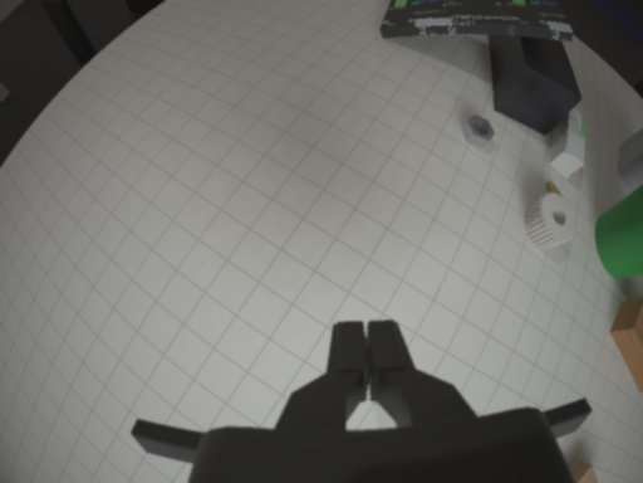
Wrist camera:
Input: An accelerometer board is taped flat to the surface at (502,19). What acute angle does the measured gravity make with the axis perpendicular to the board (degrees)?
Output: 28 degrees
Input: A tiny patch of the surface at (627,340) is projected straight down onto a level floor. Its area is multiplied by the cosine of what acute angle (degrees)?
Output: 90 degrees
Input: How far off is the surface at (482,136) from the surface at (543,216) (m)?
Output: 0.065 meters
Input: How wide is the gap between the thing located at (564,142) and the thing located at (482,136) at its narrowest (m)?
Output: 0.057 meters
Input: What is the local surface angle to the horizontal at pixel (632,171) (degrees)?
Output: 90 degrees
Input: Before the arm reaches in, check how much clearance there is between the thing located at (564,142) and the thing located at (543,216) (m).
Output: 0.040 meters
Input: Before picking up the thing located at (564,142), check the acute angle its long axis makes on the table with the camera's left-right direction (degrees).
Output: 58 degrees
